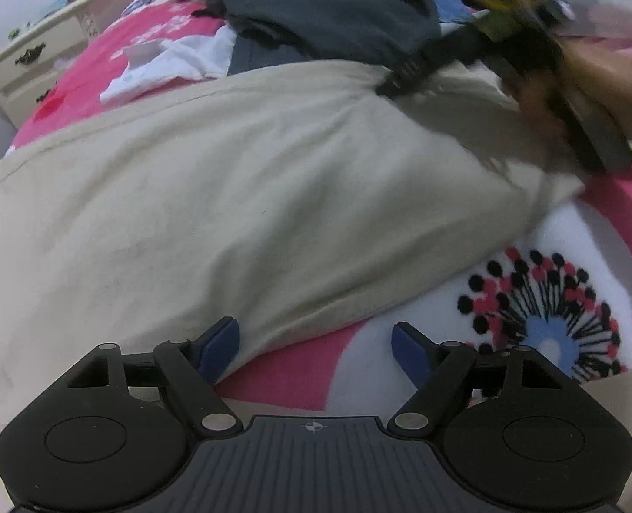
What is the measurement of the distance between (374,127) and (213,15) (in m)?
0.34

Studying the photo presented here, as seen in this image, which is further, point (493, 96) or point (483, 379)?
point (493, 96)

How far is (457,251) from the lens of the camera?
15.9 cm

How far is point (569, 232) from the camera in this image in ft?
0.54

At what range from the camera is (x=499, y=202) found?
170mm

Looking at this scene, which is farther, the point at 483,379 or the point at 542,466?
the point at 483,379

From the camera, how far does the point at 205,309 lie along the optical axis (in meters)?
0.14

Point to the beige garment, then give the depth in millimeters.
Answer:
(210, 192), 173 millimeters

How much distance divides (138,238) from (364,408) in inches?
5.67

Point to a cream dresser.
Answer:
[36,70]

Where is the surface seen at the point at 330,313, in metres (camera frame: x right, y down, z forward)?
(0.007, 0.025, 0.144)

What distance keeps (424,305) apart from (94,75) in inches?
17.93

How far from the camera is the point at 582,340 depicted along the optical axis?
0.13 metres

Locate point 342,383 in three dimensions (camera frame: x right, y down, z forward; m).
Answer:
(0.011, 0.054, 0.132)

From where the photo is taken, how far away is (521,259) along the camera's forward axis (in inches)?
6.20

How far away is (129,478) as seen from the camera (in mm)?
40

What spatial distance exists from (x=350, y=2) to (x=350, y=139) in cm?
17.4

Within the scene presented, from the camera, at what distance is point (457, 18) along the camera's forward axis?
1.025ft

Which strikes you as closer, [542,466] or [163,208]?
[542,466]
